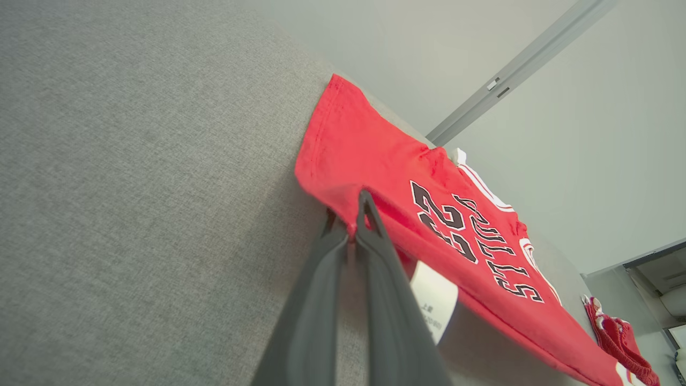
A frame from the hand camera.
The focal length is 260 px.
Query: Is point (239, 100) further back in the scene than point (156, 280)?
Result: Yep
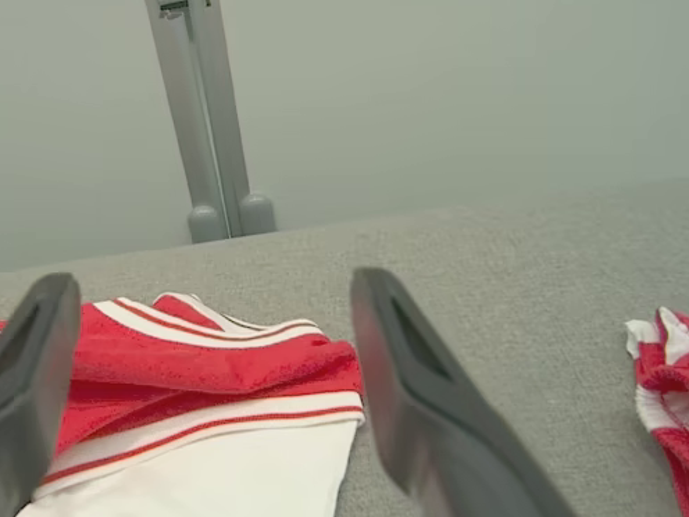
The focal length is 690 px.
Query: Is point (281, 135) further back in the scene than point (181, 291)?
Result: Yep
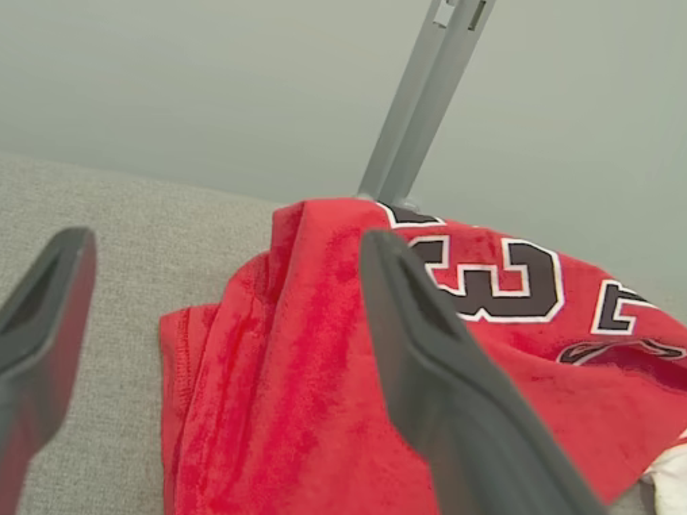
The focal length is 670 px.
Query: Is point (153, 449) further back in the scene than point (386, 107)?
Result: Nope
